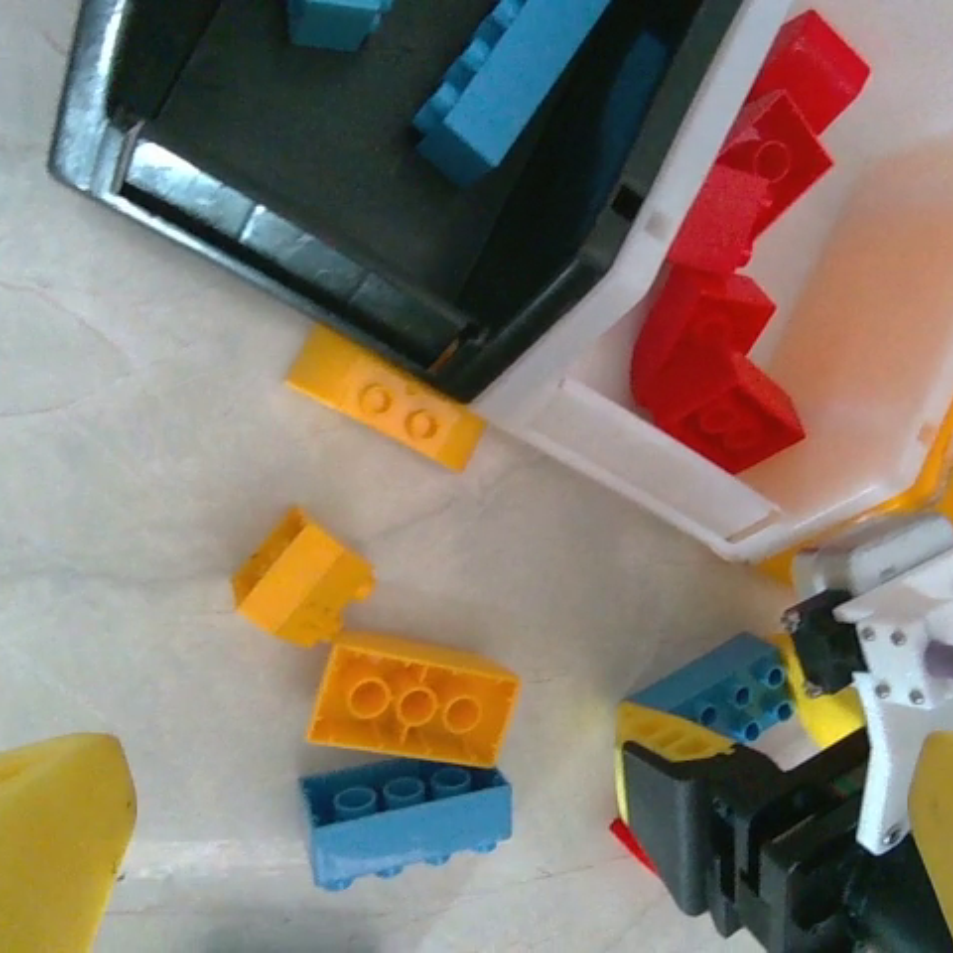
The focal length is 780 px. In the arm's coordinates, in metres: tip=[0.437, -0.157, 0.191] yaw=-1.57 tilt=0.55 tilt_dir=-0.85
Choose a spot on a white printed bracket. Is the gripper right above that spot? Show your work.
White printed bracket: at (908, 628)
Going straight down, the gripper lands at: (312, 560)
Offset right in the picture ≈ 0.121 m
Offset up in the picture ≈ -0.010 m
Picture right, in the arm's axes = (cos(yaw), sin(yaw)) = (cos(-1.57), sin(-1.57)) = (0.001, -1.000)
Picture up, in the arm's axes = (-sin(yaw), cos(yaw)) = (1.000, 0.001)
Move = offset right * picture right + offset up * picture up = 0.121 * (0.001, -1.000) + (-0.010) * (1.000, 0.001) = (-0.010, -0.121) m
Goal = tip + move = (0.437, -0.157) + (-0.010, -0.121) = (0.427, -0.278) m
Length of the move = sqrt((-0.010)^2 + (-0.121)^2) = 0.121 m
Lined up (within 0.02 m)? 0.121 >= 0.02, so no
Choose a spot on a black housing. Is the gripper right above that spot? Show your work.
Black housing: at (767, 844)
Going straight down, the gripper lands at: (312, 560)
Offset right in the picture ≈ 0.104 m
Offset up in the picture ≈ -0.074 m
Picture right, in the arm's axes = (cos(yaw), sin(yaw)) = (cos(-1.57), sin(-1.57)) = (0.001, -1.000)
Picture up, in the arm's axes = (-sin(yaw), cos(yaw)) = (1.000, 0.001)
Move = offset right * picture right + offset up * picture up = 0.104 * (0.001, -1.000) + (-0.074) * (1.000, 0.001) = (-0.074, -0.104) m
Goal = tip + move = (0.437, -0.157) + (-0.074, -0.104) = (0.363, -0.261) m
Length of the move = sqrt((-0.074)^2 + (-0.104)^2) = 0.128 m
Lined up (within 0.02 m)? 0.128 >= 0.02, so no
